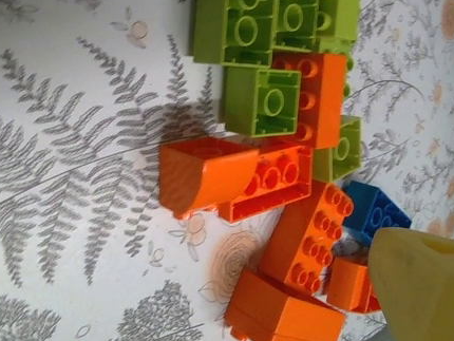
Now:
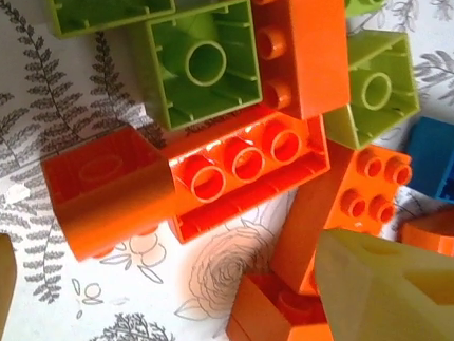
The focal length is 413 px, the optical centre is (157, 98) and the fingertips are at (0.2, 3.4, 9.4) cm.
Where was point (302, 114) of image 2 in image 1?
[316, 146]
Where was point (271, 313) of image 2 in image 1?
[271, 290]
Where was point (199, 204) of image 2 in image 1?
[243, 198]
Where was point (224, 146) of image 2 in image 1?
[260, 162]
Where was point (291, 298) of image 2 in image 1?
[281, 284]
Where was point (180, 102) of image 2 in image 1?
[259, 121]
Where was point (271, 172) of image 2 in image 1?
[280, 189]
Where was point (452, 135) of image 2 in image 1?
[371, 192]
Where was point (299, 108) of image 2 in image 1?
[315, 142]
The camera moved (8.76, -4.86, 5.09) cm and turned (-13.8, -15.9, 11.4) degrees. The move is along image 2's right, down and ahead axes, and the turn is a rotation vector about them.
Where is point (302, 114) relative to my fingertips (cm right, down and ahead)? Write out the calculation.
Same point in image 1: (316, 146)
Lens distortion: small
With the camera's turn undone = (316, 146) rotated by (13.8, 15.9, -11.4) degrees = (468, -6)
Shift in x = 468 - 302 = 166 px
Pixels from centre = 468 - 157 = 311 px
Depth = (focal length * move right - pixels from centre * move ahead) / shift = (413 * 8.76 - 311 * 5.09) / 166 = (3617.88 - 1582.99) / 166 = 2034.89 / 166 = 12.3 cm
Right of the camera = (x - centre x) * depth / focal length = (302 - 157) * 12.3 / 413 = 4.3 cm
Down from the camera = (y - centre y) * depth / focal length = (114 - 98) * 12.3 / 413 = 0.5 cm
Offset = (right, down, depth) - fingertips = (4.3, 0.5, 12.3) - (0.2, 3.4, 9.4) = (4.1, -2.9, 2.9) cm
Between the fingers? no
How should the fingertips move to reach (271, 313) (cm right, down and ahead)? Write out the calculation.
Same point in image 1: (271, 290)
Lens distortion: small
With the camera's turn undone = (271, 290) rotated by (13.8, 15.9, -11.4) degrees = (423, 158)
Shift in y = 158 - 313 = -155 px
Pixels from centre = 158 - 98 = 60 px
Depth = (focal length * move down - pixels from centre * move ahead) / shift = (413 * (-4.86) - 60 * 5.09) / (-155) = (-2007.18 - 305.4) / (-155) = -2312.58 / (-155) = 14.9 cm
Right of the camera = (x - centre x) * depth / focal length = (271 - 157) * 14.9 / 413 = 4.1 cm
Down from the camera = (y - centre y) * depth / focal length = (313 - 98) * 14.9 / 413 = 7.8 cm
Offset = (right, down, depth) - fingertips = (4.1, 7.8, 14.9) - (0.2, 3.4, 9.4) = (3.9, 4.4, 5.5) cm
Between the fingers? no
